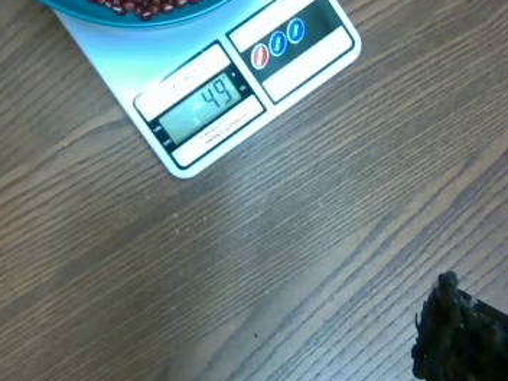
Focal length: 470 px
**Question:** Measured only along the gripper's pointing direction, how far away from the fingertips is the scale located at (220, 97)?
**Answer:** Close to 21.3 centimeters.

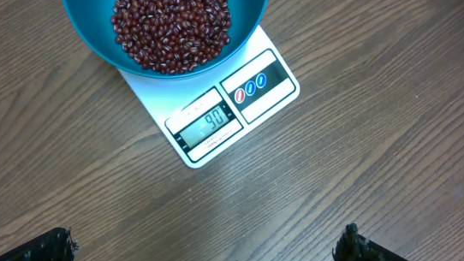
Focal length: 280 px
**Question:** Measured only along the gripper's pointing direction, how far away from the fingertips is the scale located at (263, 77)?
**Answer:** Close to 23.4 centimeters.

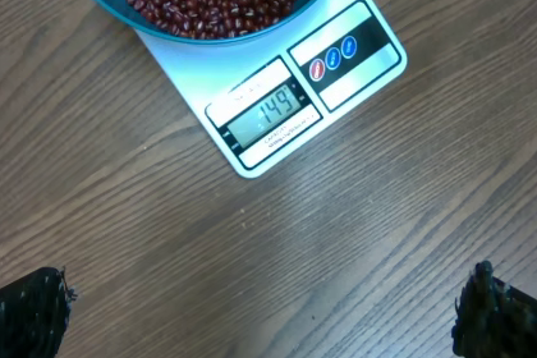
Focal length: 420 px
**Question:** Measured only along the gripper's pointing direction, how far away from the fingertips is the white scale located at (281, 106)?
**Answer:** Close to 21.4 centimeters.

